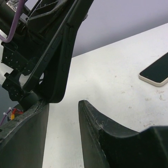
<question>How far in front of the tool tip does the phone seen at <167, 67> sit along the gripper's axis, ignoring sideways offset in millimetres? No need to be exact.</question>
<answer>221</answer>
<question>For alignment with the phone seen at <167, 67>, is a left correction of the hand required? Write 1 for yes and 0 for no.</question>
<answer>0</answer>
